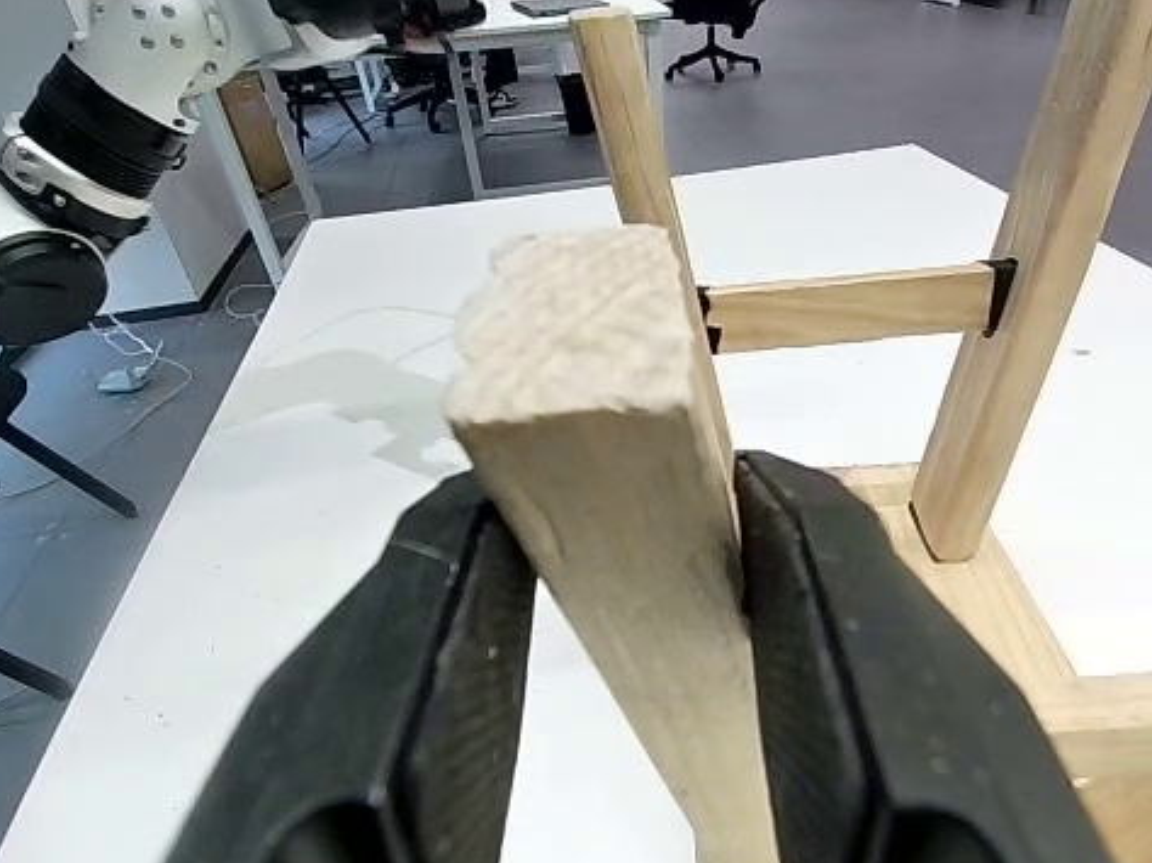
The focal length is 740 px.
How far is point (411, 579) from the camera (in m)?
0.07
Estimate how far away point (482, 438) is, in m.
0.07
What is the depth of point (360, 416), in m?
0.47
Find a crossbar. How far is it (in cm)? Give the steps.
Pixel: (844, 309)
Opposite edges: (849, 276), (855, 341)
Apparent size = √((855 - 849)² + (341 - 276)²) = 65 px
Physical size ≈ 1.8 cm
Depth = focal length · physical size / apparent size = 740 · 1.8 / 65 = 20.5 cm
